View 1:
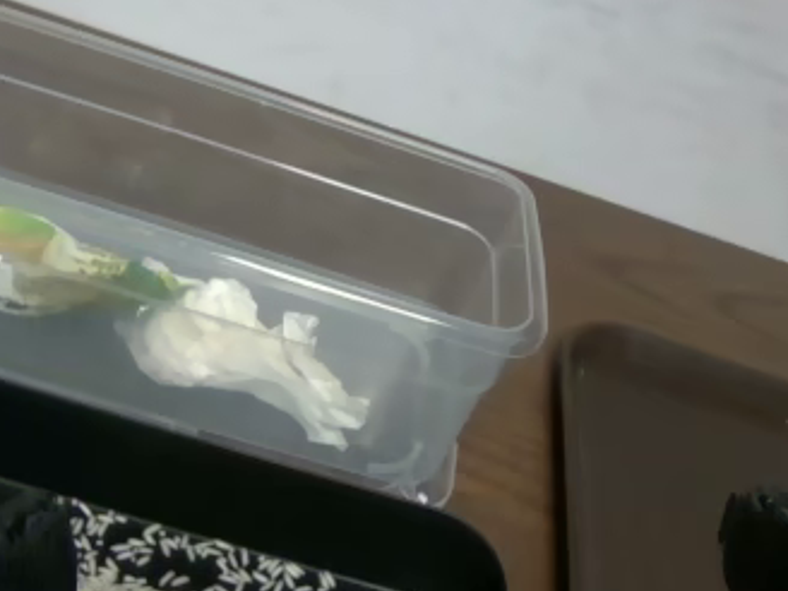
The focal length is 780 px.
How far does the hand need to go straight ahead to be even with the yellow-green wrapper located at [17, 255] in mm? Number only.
184

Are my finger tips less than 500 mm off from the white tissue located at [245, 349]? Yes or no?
Yes

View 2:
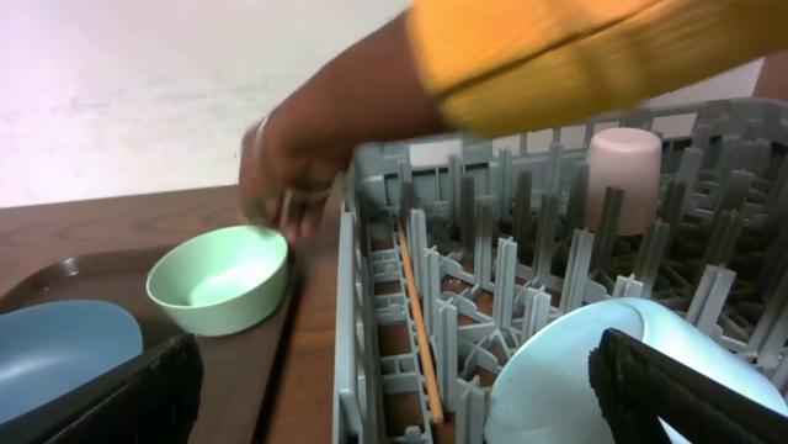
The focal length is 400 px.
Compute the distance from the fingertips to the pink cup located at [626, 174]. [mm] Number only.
334

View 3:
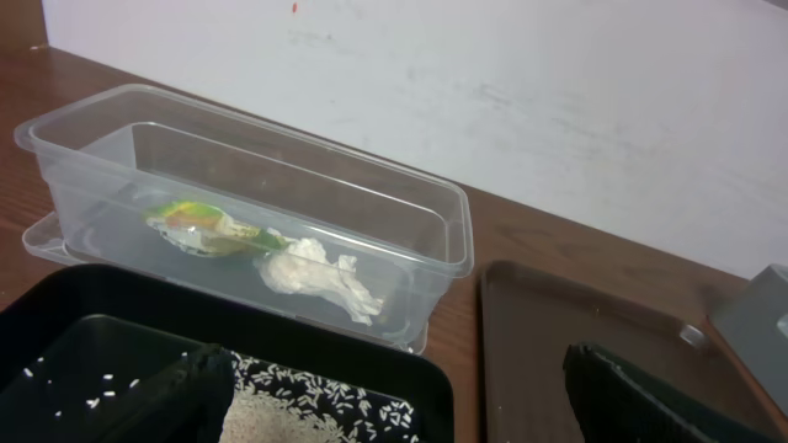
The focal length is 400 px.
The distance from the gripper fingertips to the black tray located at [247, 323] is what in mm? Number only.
210

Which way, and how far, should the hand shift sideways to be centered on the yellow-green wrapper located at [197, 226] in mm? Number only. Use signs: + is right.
-143

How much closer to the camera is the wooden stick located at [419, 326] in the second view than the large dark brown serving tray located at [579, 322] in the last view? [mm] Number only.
120

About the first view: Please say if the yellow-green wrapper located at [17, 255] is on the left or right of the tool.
left

